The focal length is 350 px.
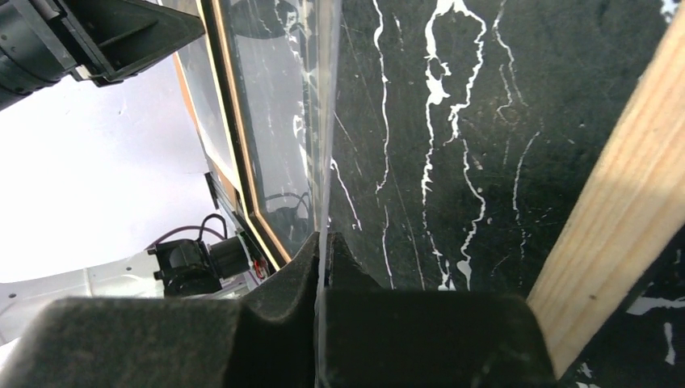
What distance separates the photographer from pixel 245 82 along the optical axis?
12.14 inches

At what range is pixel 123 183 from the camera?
0.731 meters

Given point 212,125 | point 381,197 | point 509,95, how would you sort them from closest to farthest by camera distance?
point 509,95 → point 381,197 → point 212,125

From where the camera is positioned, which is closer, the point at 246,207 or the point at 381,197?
the point at 381,197

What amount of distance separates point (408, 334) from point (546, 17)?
0.086 meters

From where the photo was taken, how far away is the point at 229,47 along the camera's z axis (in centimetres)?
30.5

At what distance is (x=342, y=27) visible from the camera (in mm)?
156

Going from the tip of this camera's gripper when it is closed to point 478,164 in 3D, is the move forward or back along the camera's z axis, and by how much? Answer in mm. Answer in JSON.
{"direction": "back", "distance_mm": 34}

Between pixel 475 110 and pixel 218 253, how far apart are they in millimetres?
512

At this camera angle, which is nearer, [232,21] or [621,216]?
[621,216]

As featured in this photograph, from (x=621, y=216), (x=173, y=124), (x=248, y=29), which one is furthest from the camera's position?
(x=173, y=124)

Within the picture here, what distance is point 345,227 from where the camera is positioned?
8.98 inches

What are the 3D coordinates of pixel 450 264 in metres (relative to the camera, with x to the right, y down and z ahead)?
(0.045, 0.028, 0.146)

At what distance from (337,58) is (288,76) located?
0.213 feet

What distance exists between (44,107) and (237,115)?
0.514 metres

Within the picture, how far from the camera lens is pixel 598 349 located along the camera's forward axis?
0.099 metres

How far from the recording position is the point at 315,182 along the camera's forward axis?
0.804 feet

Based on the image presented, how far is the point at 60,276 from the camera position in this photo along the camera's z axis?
450 millimetres

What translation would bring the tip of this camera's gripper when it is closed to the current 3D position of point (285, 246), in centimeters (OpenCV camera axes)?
(-5.4, 3.4, 22.5)

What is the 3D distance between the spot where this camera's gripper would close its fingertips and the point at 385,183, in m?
0.042

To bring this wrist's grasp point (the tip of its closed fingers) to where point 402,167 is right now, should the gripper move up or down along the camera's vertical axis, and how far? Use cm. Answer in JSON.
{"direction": "up", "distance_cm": 3.0}

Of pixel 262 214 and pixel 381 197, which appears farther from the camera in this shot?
pixel 262 214

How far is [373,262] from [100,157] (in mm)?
708

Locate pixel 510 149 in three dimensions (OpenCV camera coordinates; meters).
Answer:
(0.049, -0.014, 0.103)

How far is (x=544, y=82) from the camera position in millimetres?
88

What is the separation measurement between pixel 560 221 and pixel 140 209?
83.9cm

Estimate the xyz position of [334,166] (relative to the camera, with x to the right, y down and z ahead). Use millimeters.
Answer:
(-5, -19, 210)
